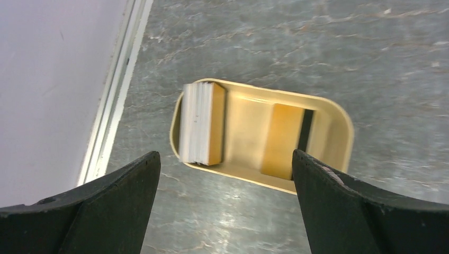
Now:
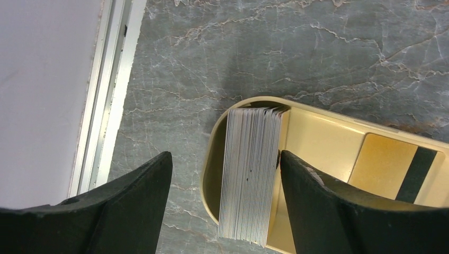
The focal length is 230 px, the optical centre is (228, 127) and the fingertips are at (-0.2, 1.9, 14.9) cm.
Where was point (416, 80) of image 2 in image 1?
[295, 71]
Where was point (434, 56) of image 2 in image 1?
[302, 57]
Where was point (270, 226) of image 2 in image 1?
[212, 154]
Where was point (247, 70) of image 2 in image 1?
[200, 74]
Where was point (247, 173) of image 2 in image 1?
[195, 118]
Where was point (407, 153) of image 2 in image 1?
[298, 113]
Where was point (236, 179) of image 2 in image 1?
[189, 121]
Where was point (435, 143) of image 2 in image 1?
[312, 98]
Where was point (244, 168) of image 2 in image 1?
[193, 115]
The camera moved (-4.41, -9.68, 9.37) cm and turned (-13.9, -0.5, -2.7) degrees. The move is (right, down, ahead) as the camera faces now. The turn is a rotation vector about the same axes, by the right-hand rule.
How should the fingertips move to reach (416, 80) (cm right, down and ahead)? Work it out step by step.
Same point in image 1: (295, 71)
Lens distortion: small
Without the rotation = (295, 71) rotated by (13.9, 0.5, 2.7) degrees = (308, 10)
Parallax in x = 308 - 416 = -108 px
Pixels from centre = 308 - 228 = 80 px
Depth = (focal length × move right - pixels from centre × move ahead) / parallax = (230 × (-4.41) - 80 × 9.37) / (-108) = (-1014.3 - 749.6) / (-108) = -1763.9 / (-108) = 16.3 cm
Right of the camera ≈ 13.5 cm
Down from the camera ≈ -3.4 cm
From the fingertips = (right, down, depth) - fingertips = (13.5, -3.4, 16.3) - (-0.2, 1.9, 14.9) = (13.7, -5.3, 1.4) cm
Between the fingers? no
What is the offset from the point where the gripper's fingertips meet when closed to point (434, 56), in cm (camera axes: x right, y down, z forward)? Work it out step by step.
Same point in image 1: (302, 57)
Lens distortion: small
Without the rotation = (302, 57) rotated by (13.9, 0.5, 2.7) degrees = (318, -6)
Parallax in x = 318 - 434 = -116 px
Pixels from centre = 318 - 228 = 90 px
Depth = (focal length × move right - pixels from centre × move ahead) / parallax = (230 × (-4.41) - 90 × 9.37) / (-116) = (-1014.3 - 843.3) / (-116) = -1857.6 / (-116) = 16.0 cm
Right of the camera ≈ 14.6 cm
Down from the camera ≈ -5.0 cm
From the fingertips = (right, down, depth) - fingertips = (14.6, -5.0, 16.0) - (-0.2, 1.9, 14.9) = (14.8, -6.9, 1.1) cm
Between the fingers? no
